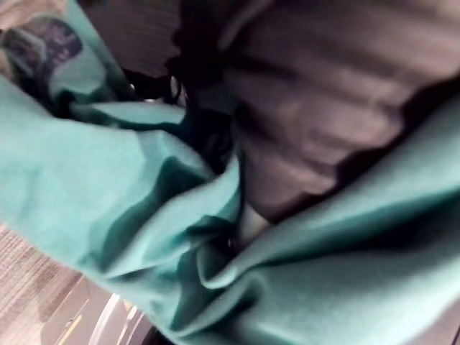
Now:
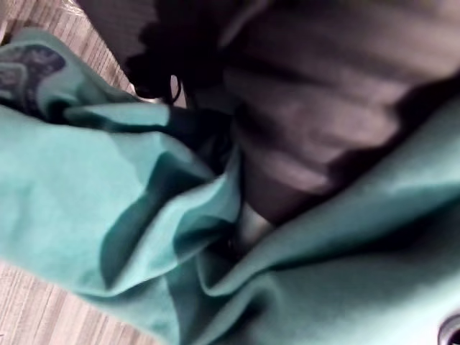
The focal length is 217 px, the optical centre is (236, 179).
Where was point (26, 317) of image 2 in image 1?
out of view
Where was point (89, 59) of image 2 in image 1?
hidden
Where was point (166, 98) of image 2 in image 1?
on the gripper
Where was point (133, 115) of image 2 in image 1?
moved
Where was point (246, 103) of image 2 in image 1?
on the gripper
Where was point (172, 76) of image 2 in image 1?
on the gripper
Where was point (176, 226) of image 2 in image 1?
moved
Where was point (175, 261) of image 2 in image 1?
moved
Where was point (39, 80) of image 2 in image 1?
moved
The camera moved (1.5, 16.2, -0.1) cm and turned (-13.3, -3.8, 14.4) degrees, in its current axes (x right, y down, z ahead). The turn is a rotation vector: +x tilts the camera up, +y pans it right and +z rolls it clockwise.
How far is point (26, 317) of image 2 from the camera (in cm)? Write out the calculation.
Match in image 1: out of view, so can't triangulate
Depth by eye ~ 56.3 cm
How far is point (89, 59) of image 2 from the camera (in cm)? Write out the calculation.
Match in image 1: hidden, so can't triangulate
Depth by eye ~ 52.5 cm
